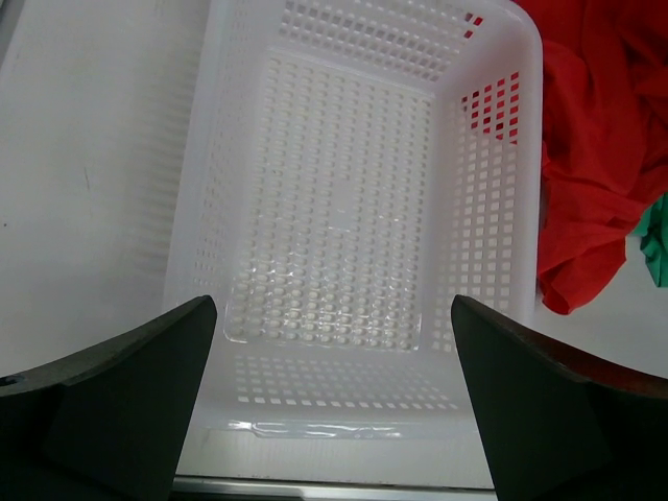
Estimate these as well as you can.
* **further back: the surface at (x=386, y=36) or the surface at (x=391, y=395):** the surface at (x=386, y=36)
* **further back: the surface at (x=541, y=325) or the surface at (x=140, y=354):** the surface at (x=541, y=325)
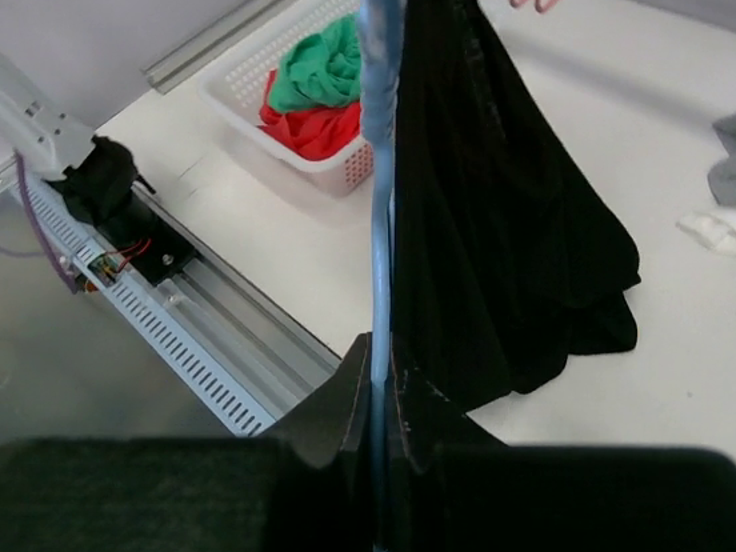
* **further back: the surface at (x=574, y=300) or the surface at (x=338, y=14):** the surface at (x=338, y=14)
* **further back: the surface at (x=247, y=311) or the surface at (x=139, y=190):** the surface at (x=139, y=190)
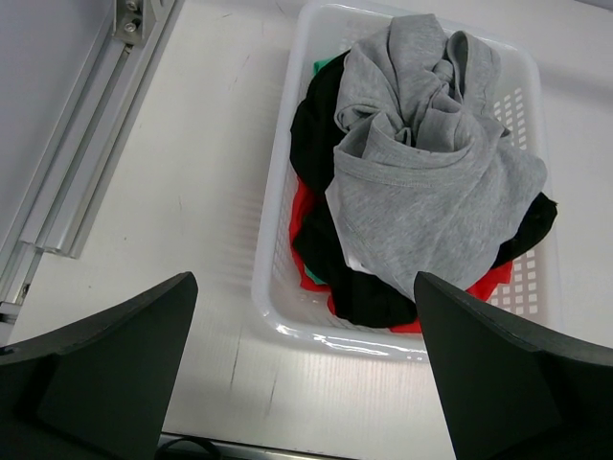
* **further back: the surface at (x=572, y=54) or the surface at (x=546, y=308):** the surface at (x=572, y=54)
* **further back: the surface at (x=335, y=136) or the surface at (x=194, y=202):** the surface at (x=194, y=202)
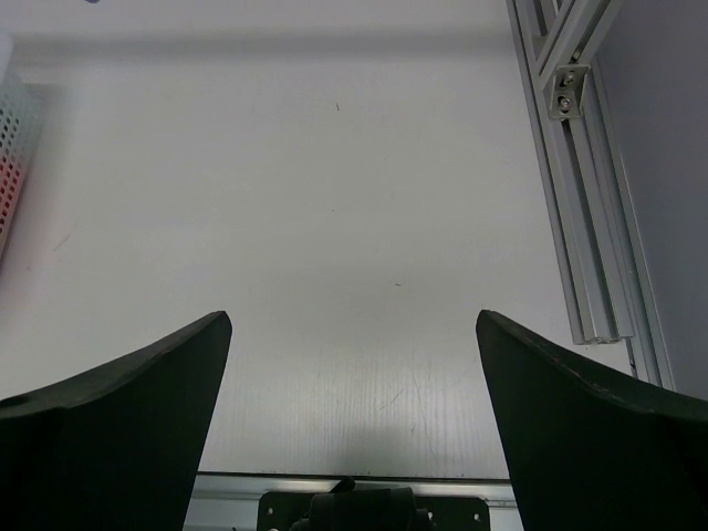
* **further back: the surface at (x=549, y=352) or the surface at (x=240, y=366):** the surface at (x=240, y=366)
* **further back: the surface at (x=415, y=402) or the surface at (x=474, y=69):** the surface at (x=474, y=69)
